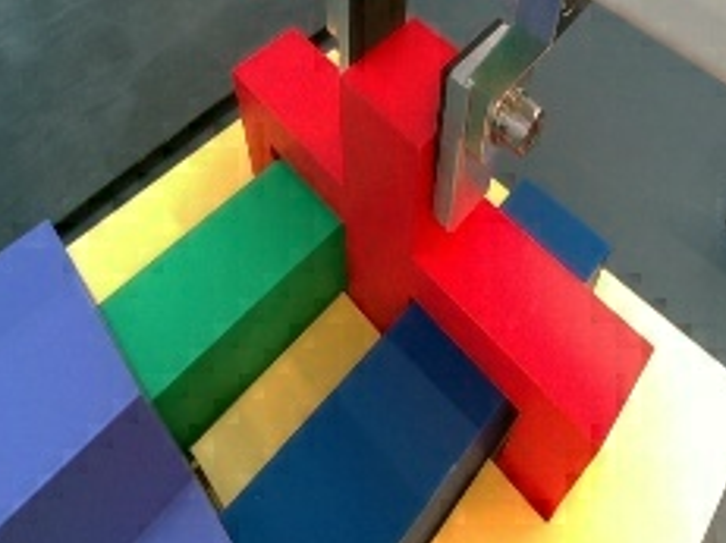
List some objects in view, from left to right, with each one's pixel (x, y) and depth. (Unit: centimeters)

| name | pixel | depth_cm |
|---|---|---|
| yellow board | [121, 246] | 21.1 |
| green block | [196, 327] | 15.9 |
| yellow board | [246, 437] | 16.8 |
| blue block | [416, 334] | 15.6 |
| blue block | [583, 252] | 16.8 |

